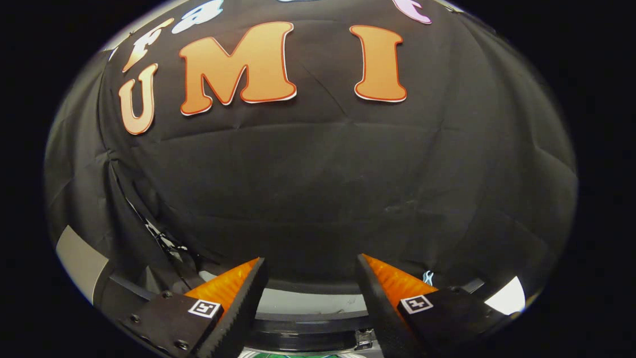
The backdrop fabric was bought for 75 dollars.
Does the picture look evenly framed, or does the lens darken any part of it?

The wide fisheye view fades to black at the corners and sides.

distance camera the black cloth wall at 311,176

From the lens, the black cloth wall at 311,176 is about 576 millimeters away.

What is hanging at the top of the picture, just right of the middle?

An orange letter I

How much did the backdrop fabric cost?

The backdrop fabric cost 75 dollars.

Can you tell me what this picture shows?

A two-fingered gripper with orange parts points toward a dark cloth backdrop decorated with large colorful letters.

